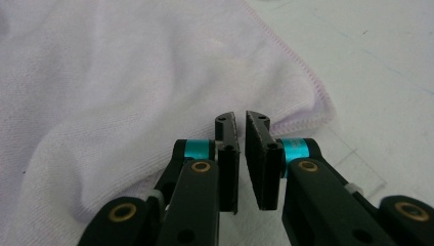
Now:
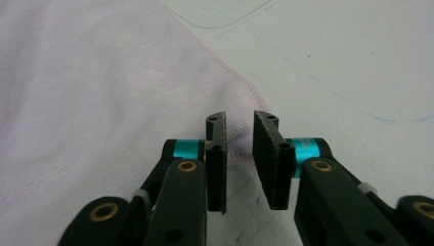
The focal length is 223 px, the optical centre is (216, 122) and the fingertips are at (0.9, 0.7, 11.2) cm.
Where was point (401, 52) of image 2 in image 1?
out of view
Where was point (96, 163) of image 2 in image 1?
[164, 116]
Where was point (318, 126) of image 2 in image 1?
[373, 97]
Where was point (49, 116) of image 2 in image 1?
[119, 72]
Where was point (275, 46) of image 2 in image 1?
[331, 22]
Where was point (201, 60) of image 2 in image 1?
[259, 36]
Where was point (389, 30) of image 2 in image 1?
out of view
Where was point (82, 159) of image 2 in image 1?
[151, 112]
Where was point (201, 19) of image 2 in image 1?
out of view
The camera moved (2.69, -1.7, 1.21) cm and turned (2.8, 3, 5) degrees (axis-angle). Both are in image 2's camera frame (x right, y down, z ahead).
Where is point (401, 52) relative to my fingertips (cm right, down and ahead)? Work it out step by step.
In image 1: out of view, so can't triangulate
Estimated depth ≈ 14.1 cm
Right of the camera = (x − centre x) × depth ÷ focal length = (401 − 216) × 14.1 ÷ 223 = 11.7 cm
Down from the camera = (y − centre y) × depth ÷ focal length = (52 − 122) × 14.1 ÷ 223 = -4.4 cm
From the fingertips = (right, down, depth) − fingertips = (11.7, -4.4, 14.1) − (0.9, 0.7, 11.2) = (10.8, -5.1, 2.9) cm
If I closed now, would that point be between the fingertips? no
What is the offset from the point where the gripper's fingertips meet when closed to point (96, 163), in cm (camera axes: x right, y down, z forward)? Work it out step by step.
In image 1: (164, 116)
Lens distortion: small
With the camera's turn undone = (164, 116) rotated by (-2.8, -3, -5) degrees = (152, 132)
Parallax in x = 152 − 96 = 56 px
Pixels from centre = 152 − 216 = -64 px
Depth = (focal length × move right − pixels from centre × move ahead) ÷ parallax = (223 × 2.69 − (-64) × 1.21) ÷ 56 = (599.87 − (-77.44)) ÷ 56 = 677.31 ÷ 56 = 12.1 cm
Right of the camera = (x − centre x) × depth ÷ focal length = (96 − 216) × 12.1 ÷ 223 = -6.5 cm
Down from the camera = (y − centre y) × depth ÷ focal length = (163 − 122) × 12.1 ÷ 223 = 2.2 cm
From the fingertips = (right, down, depth) − fingertips = (-6.5, 2.2, 12.1) − (0.9, 0.7, 11.2) = (-7.4, 1.5, 0.9) cm
If I closed now, would that point be between the fingertips? no
